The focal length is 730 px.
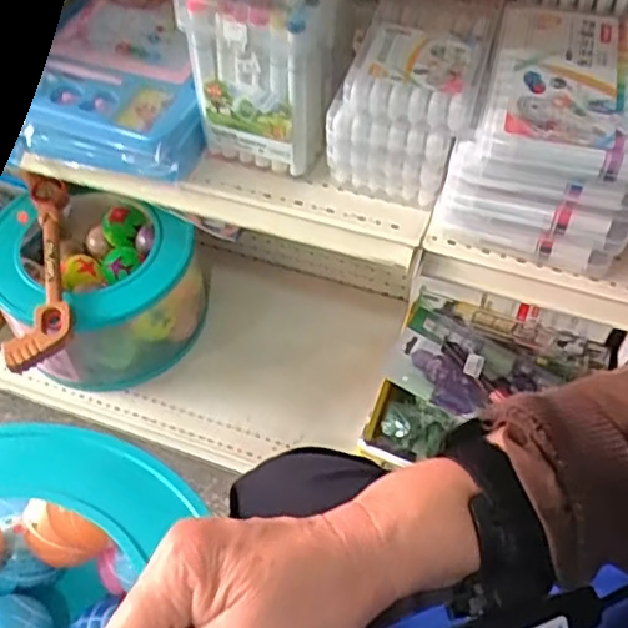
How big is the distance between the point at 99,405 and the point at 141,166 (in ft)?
1.724

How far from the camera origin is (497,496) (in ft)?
0.942

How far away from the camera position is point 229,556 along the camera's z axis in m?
0.264

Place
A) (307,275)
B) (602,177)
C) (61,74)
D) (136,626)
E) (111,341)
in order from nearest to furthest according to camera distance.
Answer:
1. (136,626)
2. (602,177)
3. (61,74)
4. (111,341)
5. (307,275)

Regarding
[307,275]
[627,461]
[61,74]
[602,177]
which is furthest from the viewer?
[307,275]

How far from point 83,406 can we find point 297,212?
578mm

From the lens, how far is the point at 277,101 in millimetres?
646

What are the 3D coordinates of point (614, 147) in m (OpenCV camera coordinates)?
(0.217, -0.120, 0.542)

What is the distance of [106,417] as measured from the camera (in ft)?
3.581

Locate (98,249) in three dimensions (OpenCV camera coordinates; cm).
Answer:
(-37.3, -11.2, 125.9)

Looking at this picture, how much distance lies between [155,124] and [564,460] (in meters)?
0.519

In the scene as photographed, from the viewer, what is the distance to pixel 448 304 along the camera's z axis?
1105 millimetres

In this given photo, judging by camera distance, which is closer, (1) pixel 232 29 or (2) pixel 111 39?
(1) pixel 232 29

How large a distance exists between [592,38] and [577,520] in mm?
520

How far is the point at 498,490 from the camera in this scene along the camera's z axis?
289 mm

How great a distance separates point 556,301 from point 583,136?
143 millimetres

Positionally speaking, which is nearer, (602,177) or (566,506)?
(566,506)

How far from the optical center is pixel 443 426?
3.163 ft

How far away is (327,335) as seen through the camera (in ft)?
3.889

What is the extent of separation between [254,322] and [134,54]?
0.540 metres

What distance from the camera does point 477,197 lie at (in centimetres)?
61.1

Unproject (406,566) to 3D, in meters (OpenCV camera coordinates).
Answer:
(0.035, 0.096, 0.277)

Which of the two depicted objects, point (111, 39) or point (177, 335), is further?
point (177, 335)
